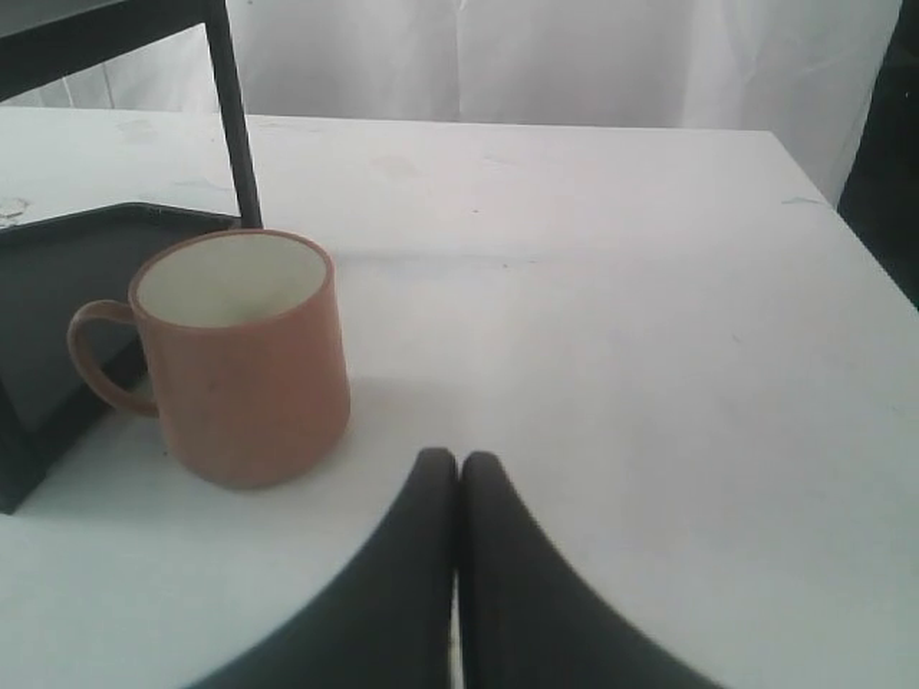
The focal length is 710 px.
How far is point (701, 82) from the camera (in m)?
0.735
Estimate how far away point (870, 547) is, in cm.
29.7
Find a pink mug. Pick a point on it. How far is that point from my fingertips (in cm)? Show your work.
Where the fingertips would meet: pixel (454, 503), depth ≈ 12.0 cm
Pink mug: pixel (247, 359), depth ≈ 27.9 cm
Forward = object depth − fingertip depth = 27.9 − 12.0 = 15.9 cm
Right of the fingertips ≈ -8.2 cm
Down from the fingertips ≈ -1.4 cm
Straight-line distance = √(forward² + right² + down²) = √(15.9² + (-8.2)² + (-1.4)²) = 17.9 cm
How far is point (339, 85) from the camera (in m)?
0.778
